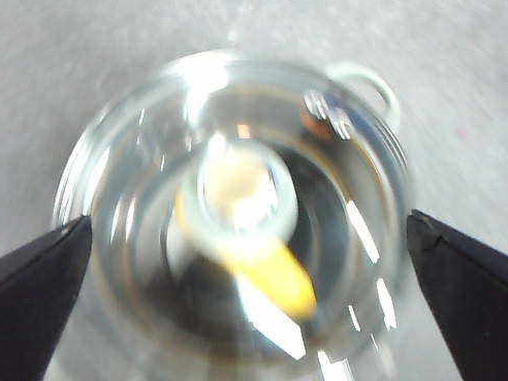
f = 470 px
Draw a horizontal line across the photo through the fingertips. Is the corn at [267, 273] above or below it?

Below.

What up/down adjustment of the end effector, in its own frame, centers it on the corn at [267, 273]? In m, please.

0.149 m down.

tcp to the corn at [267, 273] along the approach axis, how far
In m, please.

0.177 m.

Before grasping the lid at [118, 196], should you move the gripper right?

Nope.

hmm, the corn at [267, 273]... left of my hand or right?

Right.

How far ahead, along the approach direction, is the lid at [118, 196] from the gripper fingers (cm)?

20.5 cm.

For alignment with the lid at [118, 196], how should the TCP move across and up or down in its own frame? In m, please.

0.101 m left, then 0.100 m down.

